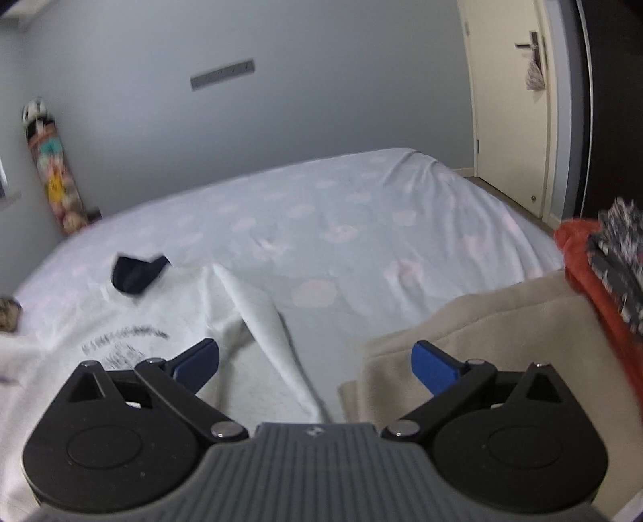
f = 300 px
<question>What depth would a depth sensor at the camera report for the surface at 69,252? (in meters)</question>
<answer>0.944 m</answer>
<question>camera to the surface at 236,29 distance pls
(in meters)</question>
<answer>1.384 m</answer>
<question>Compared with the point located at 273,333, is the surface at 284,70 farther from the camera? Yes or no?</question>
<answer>yes</answer>
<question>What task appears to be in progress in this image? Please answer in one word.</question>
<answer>Folding</answer>
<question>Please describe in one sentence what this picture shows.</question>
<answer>A black and grey gripper with blue pads is positioned over a bed with a pale patterned sheet, on which lie a white garment, a small dark item, a beige cloth and other fabrics, in a room with grey walls and a white door.</answer>
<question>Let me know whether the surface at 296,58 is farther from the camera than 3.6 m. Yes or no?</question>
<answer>no</answer>
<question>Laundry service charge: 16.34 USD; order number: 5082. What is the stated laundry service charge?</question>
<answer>The laundry service charge is 16.34 USD.</answer>
